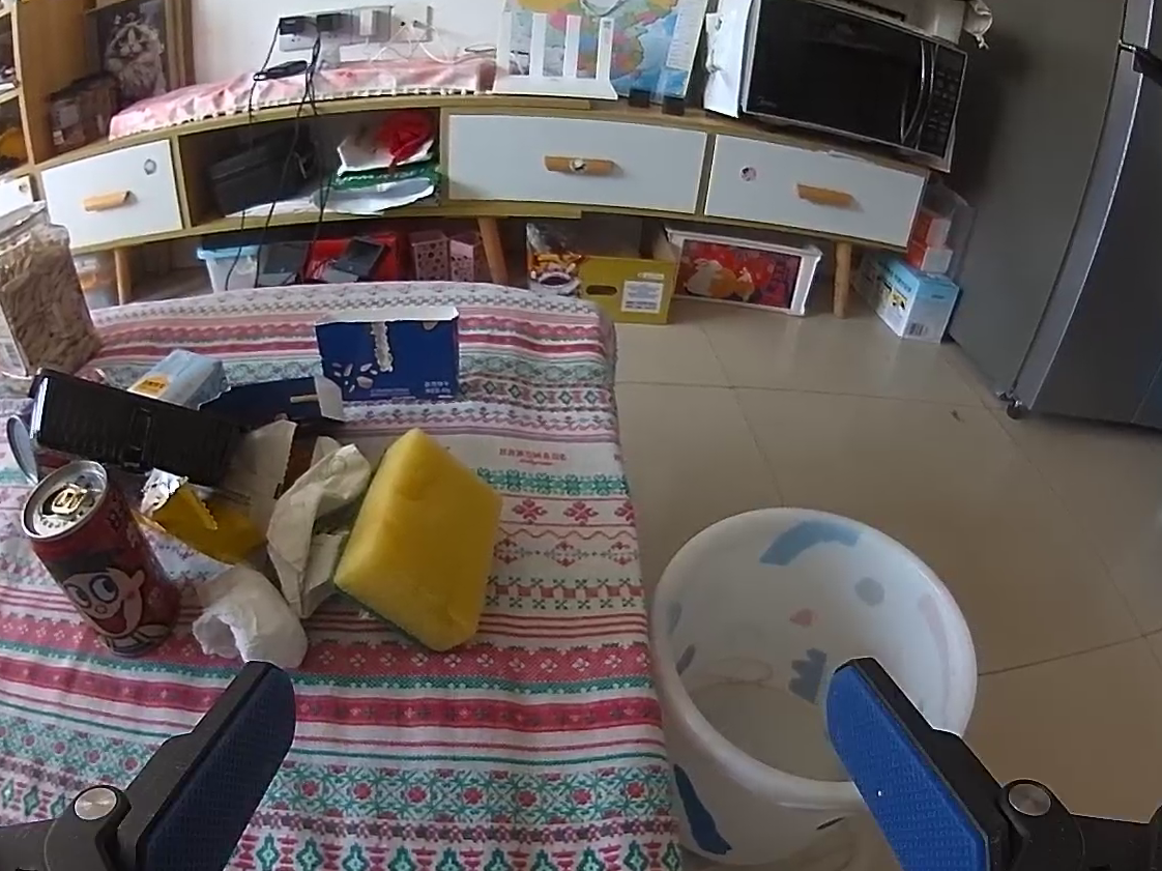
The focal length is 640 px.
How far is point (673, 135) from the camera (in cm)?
102.0
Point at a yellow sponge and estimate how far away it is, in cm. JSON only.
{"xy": [425, 532], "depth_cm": 26.3}
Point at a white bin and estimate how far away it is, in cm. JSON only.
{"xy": [764, 603], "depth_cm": 41.6}
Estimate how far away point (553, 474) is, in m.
0.376
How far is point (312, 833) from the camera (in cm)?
20.2
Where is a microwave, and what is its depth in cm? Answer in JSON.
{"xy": [799, 60], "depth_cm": 88.7}
